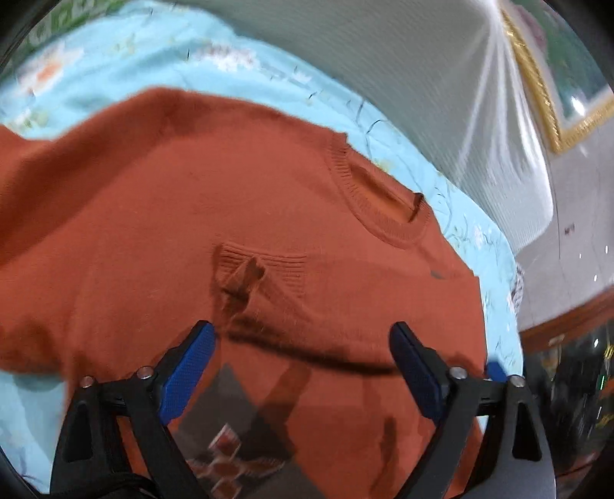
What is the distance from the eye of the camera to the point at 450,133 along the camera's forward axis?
31.7 centimetres

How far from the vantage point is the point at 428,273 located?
25.2 cm

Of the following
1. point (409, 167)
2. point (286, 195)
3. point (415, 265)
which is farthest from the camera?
point (409, 167)

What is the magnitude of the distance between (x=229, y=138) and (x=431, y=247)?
256 millimetres

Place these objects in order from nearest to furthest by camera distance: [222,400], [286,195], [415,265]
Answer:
1. [222,400]
2. [286,195]
3. [415,265]

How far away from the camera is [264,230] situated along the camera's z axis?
160 mm

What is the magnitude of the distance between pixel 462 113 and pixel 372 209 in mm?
285

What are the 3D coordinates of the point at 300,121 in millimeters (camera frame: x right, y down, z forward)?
(-2, -129, 201)

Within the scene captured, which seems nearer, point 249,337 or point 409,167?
point 249,337

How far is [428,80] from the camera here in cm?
23.9

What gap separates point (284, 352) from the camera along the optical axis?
0.142 m

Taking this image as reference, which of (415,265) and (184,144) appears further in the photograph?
(415,265)

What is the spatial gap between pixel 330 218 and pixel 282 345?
0.354 ft

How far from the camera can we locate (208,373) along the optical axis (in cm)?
11.7

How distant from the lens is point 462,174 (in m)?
0.401

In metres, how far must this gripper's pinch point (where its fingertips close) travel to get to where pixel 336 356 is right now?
0.048

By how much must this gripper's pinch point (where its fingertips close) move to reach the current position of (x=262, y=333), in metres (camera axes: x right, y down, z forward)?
(-0.024, 0.011, 0.005)

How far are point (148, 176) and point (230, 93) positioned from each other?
0.129 metres

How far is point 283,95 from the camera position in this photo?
0.725ft

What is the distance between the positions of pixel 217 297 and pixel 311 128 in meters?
0.175

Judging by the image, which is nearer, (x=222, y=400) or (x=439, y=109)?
(x=222, y=400)

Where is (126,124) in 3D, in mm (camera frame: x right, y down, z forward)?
(-112, -84, 101)

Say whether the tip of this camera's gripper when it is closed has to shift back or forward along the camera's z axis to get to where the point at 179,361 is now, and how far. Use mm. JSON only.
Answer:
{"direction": "back", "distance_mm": 55}

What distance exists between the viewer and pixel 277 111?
0.187 m

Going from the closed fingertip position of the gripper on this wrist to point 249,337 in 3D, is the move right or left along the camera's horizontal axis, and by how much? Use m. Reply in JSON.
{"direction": "left", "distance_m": 0.032}

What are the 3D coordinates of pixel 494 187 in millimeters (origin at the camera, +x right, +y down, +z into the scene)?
(469, -170, 423)

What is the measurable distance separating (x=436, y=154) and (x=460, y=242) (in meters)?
0.167
